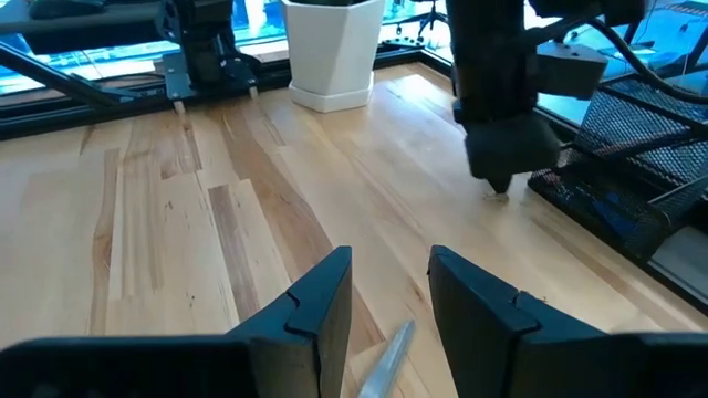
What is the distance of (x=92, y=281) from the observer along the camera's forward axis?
285 mm

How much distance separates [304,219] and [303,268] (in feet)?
0.194

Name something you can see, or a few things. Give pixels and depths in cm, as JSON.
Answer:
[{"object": "white pot", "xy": [331, 50], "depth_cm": 45.1}]

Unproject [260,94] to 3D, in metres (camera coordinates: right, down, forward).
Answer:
(-0.156, -0.164, 0.559)

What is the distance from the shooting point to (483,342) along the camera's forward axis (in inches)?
2.79

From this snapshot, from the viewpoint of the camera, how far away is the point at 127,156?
0.426 metres

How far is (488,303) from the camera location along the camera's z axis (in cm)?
7.0

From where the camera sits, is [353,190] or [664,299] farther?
[353,190]

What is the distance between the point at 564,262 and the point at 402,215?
0.143 metres

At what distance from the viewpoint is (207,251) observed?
310mm

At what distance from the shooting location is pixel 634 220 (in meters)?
0.290

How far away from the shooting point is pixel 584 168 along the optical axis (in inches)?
14.50

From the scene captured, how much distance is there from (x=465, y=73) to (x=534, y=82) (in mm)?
56

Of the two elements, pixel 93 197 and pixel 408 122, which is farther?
pixel 408 122

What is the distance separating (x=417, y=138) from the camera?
45.2 cm

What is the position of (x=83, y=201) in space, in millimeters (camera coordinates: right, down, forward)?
(-280, 1, 361)

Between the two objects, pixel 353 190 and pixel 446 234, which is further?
pixel 353 190

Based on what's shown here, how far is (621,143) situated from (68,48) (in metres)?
0.983
